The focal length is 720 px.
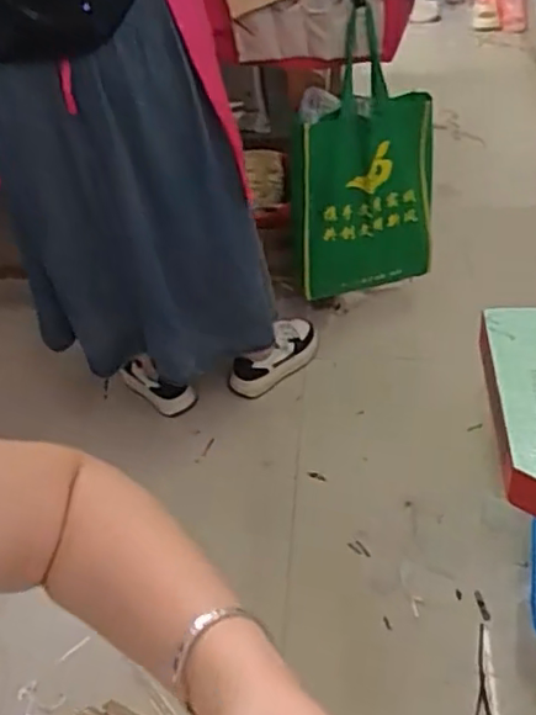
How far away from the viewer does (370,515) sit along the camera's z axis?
1.323 m

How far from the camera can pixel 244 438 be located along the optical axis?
5.040 feet

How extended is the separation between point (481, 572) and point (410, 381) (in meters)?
0.450

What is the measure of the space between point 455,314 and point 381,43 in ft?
2.099

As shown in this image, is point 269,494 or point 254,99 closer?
point 269,494

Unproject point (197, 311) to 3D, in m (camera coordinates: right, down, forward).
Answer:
(-0.120, -0.080, 1.238)

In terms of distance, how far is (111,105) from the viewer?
100.2 centimetres

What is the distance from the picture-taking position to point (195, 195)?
108.4 centimetres

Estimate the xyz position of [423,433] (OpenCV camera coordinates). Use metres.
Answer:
(0.310, 0.151, 1.435)

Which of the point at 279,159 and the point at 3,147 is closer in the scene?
the point at 3,147

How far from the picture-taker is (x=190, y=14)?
0.965 m

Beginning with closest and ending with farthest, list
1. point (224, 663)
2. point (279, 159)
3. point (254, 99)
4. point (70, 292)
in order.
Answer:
point (224, 663) → point (70, 292) → point (279, 159) → point (254, 99)

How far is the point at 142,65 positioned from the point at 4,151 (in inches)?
11.63

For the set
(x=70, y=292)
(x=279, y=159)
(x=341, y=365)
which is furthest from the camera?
(x=279, y=159)

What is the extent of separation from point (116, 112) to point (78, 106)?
0.057 metres

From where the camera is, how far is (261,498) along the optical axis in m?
1.439

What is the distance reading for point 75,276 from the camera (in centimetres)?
124.5

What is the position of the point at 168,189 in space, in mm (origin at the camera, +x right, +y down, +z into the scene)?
(-150, -254, 1085)

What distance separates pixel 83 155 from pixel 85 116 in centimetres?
6.6

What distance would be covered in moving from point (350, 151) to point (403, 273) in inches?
12.61

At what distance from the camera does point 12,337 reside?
1760mm

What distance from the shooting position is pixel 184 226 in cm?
112.3

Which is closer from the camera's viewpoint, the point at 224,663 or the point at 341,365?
the point at 224,663
